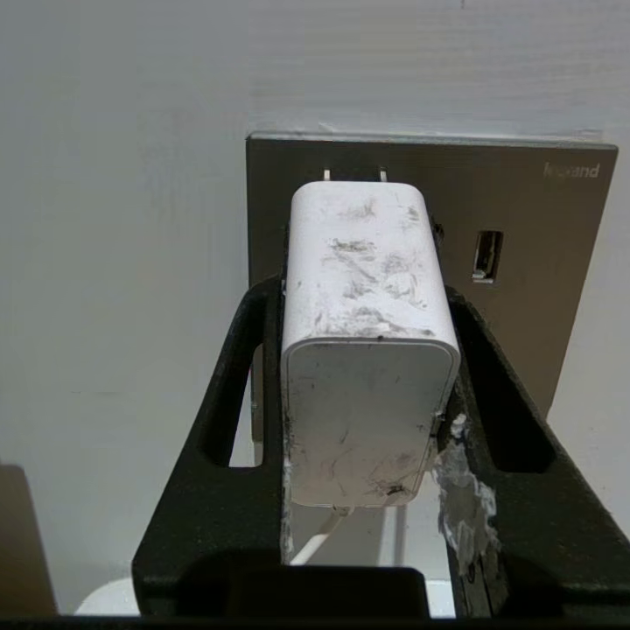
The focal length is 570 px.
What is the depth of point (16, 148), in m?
0.154
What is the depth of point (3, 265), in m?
0.169
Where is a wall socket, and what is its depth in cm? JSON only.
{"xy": [514, 211], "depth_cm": 14.3}
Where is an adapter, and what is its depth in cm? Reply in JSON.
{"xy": [365, 342], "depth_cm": 9.0}
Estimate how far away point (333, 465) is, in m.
0.110
